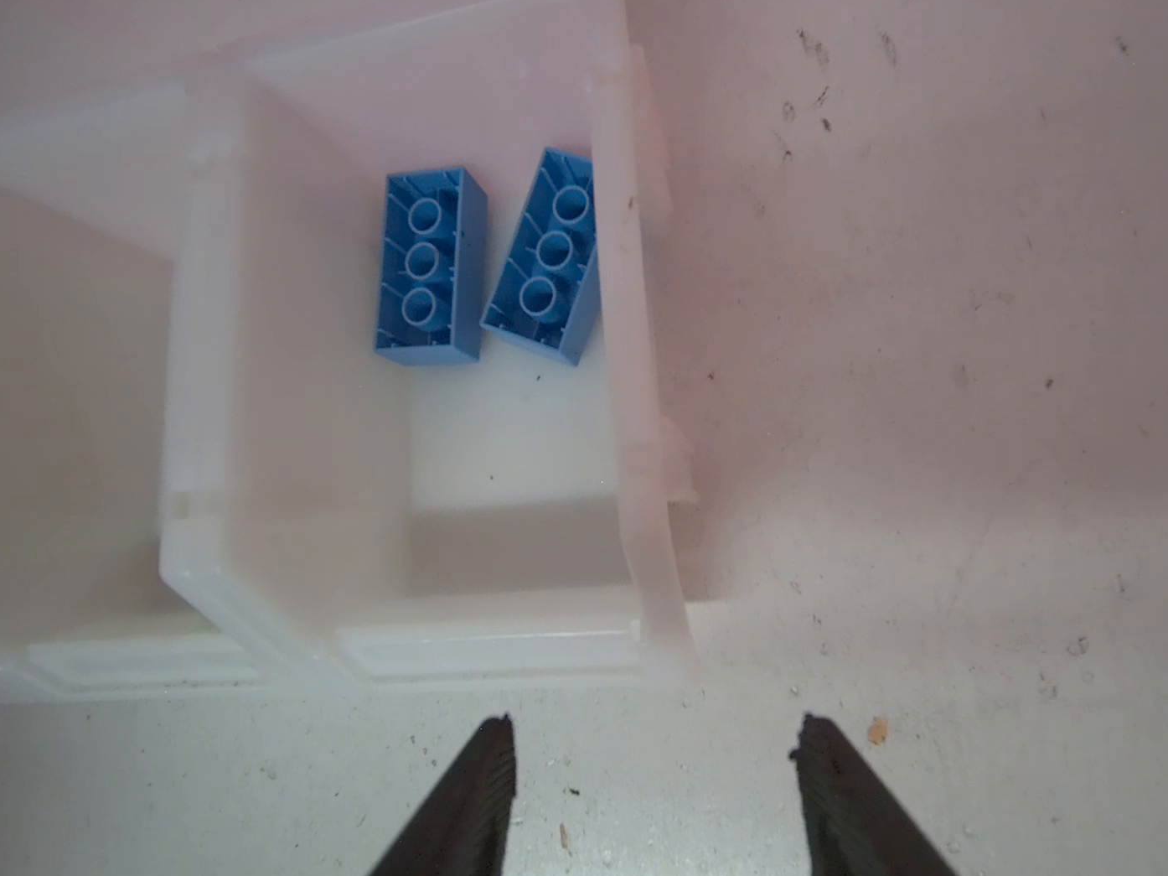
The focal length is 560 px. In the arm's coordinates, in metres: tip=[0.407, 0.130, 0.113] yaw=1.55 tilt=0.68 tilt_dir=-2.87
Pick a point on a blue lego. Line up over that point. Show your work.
Blue lego: pixel (431, 276)
Going straight down, the gripper lands at: (708, 641)
Offset right in the picture ≈ -0.091 m
Offset up in the picture ≈ 0.117 m
Picture right, in the arm's axes = (cos(yaw), sin(yaw)) = (cos(1.55), sin(1.55)) = (0.021, 1.000)
Picture up, in the arm's axes = (-sin(yaw), cos(yaw)) = (-1.000, 0.021)
Move = offset right × picture right + offset up × picture up = -0.091 × (0.021, 1.000) + 0.117 × (-1.000, 0.021) = (-0.119, -0.089) m
New position = tip + move = (0.407, 0.130) + (-0.119, -0.089) = (0.288, 0.041) m
Distance to move = √((-0.119)² + (-0.089)²) = 0.149 m
Lined up before the move (within 0.02 m)? 0.149 ≥ 0.02, so no
